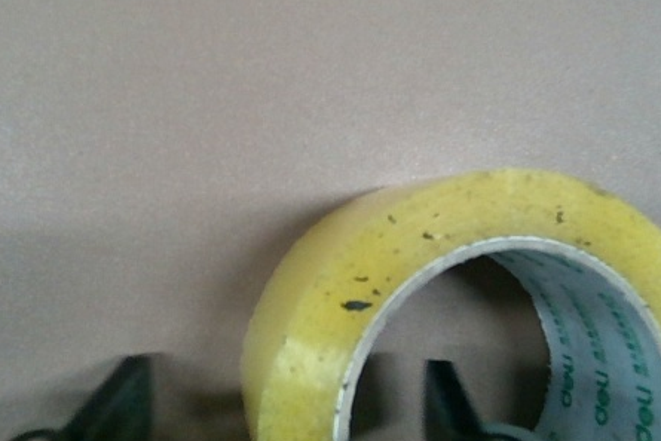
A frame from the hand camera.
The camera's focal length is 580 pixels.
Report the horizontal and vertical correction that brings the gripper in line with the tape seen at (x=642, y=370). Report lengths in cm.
Right by 8.8 cm, up by 1.9 cm
